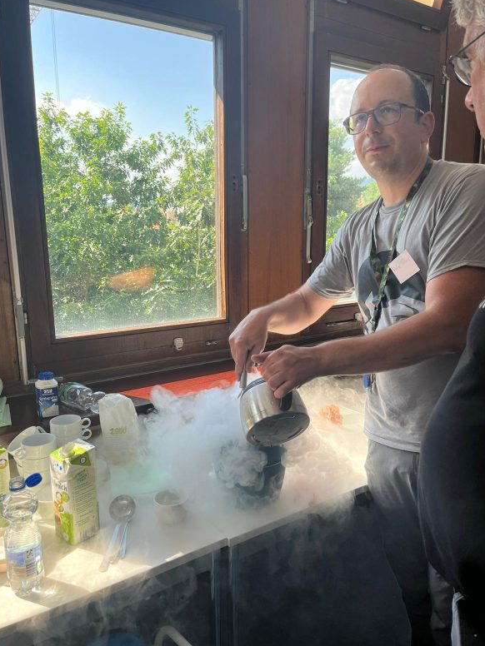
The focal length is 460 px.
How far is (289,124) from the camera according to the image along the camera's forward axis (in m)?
2.07

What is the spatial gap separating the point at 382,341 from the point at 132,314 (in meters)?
1.16

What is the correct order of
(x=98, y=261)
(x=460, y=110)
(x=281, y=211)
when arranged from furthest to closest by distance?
(x=460, y=110), (x=281, y=211), (x=98, y=261)

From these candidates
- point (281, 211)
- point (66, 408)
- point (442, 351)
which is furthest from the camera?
point (281, 211)

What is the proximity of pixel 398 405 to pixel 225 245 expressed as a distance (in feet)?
3.65

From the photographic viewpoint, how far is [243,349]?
126 cm

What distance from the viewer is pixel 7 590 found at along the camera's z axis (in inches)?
32.3

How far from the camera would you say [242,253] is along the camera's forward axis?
2040mm

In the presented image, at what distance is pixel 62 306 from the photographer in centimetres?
170

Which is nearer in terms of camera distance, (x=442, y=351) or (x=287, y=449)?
(x=442, y=351)

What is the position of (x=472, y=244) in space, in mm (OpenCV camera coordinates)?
(481, -164, 969)

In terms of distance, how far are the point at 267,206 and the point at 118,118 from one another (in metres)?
0.71

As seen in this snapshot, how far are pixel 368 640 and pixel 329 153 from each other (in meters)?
1.97

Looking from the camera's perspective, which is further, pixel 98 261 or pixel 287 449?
pixel 98 261

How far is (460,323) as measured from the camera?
946 mm

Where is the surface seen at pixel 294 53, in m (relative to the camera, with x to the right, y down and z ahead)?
(0.23, -1.18, 2.04)

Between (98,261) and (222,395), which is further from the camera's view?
(98,261)

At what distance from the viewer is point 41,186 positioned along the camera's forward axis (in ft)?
5.20

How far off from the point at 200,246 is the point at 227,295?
24 cm

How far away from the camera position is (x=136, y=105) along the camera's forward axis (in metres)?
1.73

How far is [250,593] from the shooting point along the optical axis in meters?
1.16

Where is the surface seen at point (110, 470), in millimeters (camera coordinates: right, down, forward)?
(-346, 388, 1212)

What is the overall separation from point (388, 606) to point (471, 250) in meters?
1.15
